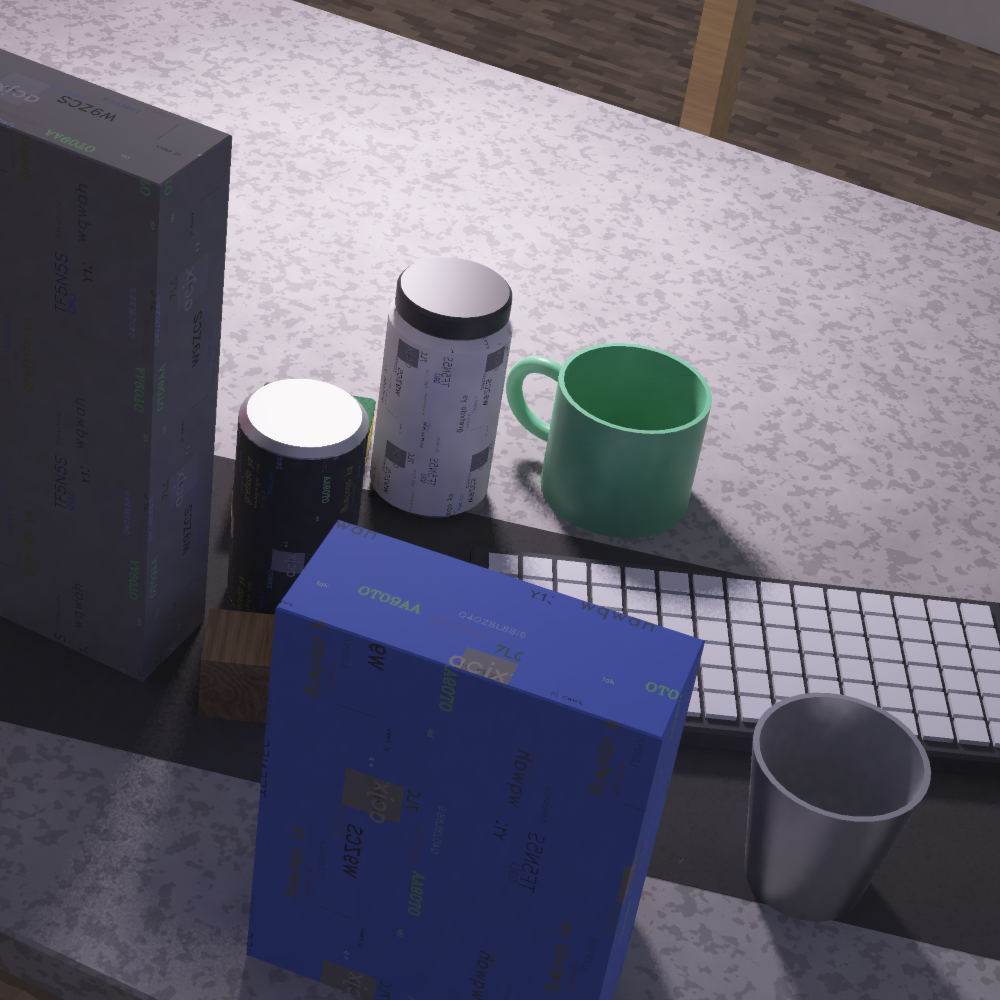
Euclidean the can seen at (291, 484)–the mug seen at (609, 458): 212 millimeters
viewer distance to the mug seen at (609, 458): 1193 millimeters
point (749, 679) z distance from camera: 1118 millimeters
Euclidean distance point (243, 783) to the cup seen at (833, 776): 287 millimeters
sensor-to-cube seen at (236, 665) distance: 1047 millimeters
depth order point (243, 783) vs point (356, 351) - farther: point (356, 351)
